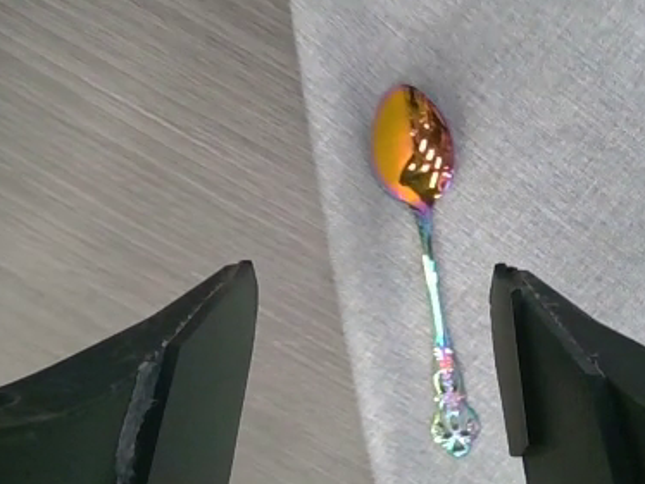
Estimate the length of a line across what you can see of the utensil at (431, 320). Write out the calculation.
True span ~ 16.2 cm
Endpoints: (405, 84), (446, 452)
Span in the image = sqrt((446 - 405)**2 + (452 - 84)**2) = 370 px
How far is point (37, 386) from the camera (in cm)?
8.0
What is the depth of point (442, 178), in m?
0.272
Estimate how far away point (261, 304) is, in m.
0.300
